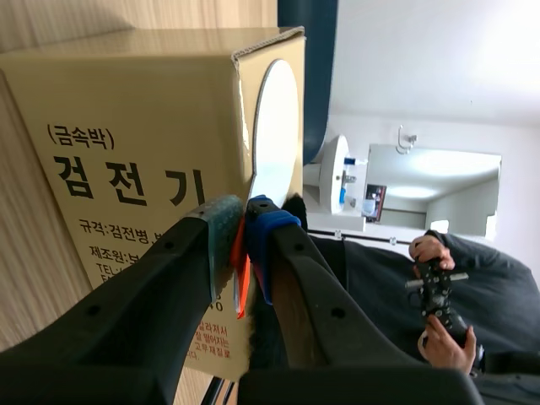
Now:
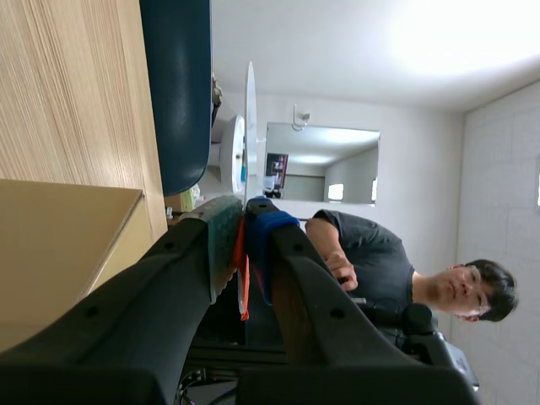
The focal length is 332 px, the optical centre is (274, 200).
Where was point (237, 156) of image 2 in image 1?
[337, 177]
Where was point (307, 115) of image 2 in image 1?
[414, 136]
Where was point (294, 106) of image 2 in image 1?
[399, 128]
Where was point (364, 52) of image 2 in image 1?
[487, 62]
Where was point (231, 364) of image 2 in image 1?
hidden
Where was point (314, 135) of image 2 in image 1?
[419, 162]
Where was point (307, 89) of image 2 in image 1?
[415, 108]
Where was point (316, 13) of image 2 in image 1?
[433, 21]
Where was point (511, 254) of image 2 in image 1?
out of view
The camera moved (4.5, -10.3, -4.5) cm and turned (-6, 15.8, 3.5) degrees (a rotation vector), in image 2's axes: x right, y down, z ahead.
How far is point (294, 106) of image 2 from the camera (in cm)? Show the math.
Same point in image 1: (399, 128)
Lens distortion: small
Corrected for the turn = (399, 128) rotated by (6, -15.8, -3.5) degrees = (299, 91)
Disparity in y = 91 - 106 = -15 px
Pixels from centre = 91 - 200 = -109 px
Depth = (focal length × move down - pixels from centre × move ahead) / disparity = (332 × (-10.3) - (-109) × (-4.5)) / (-15) = (-3419.6 - 490.5) / (-15) = -3910.1 / (-15) = 260.7 cm
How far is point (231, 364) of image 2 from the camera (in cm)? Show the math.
Same point in image 1: hidden, so can't triangulate
Depth by eye ≈ 82.8 cm
